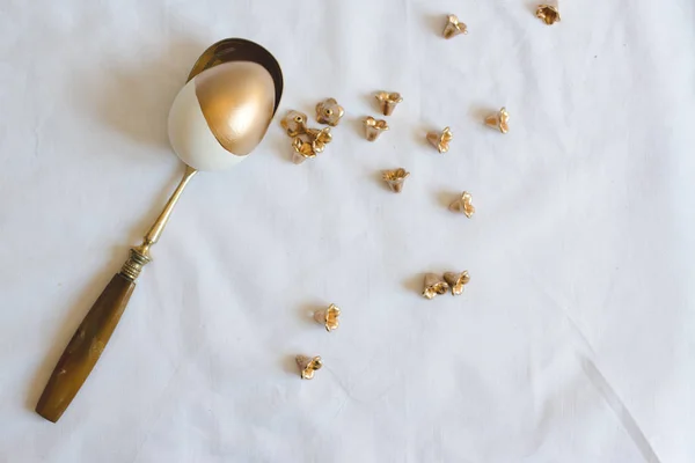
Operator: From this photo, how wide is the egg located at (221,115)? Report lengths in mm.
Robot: 43
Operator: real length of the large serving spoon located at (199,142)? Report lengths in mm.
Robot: 199
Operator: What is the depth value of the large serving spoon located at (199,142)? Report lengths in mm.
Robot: 455
